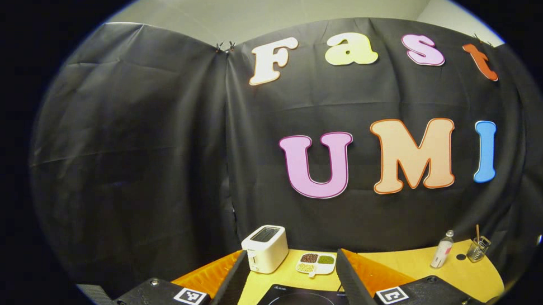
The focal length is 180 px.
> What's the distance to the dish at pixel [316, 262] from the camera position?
55.4cm
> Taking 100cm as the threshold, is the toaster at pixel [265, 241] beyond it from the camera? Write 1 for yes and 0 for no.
0
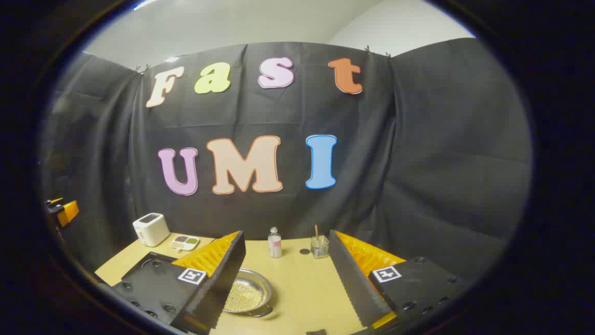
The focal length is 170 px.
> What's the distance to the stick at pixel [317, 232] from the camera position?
74.7cm
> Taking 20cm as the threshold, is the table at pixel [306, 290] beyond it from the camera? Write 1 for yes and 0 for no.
1
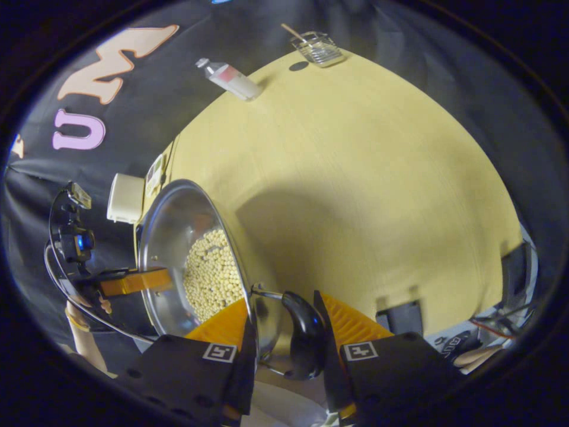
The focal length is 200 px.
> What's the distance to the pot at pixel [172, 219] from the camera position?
23.3cm
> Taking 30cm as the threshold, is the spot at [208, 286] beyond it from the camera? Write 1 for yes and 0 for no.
0
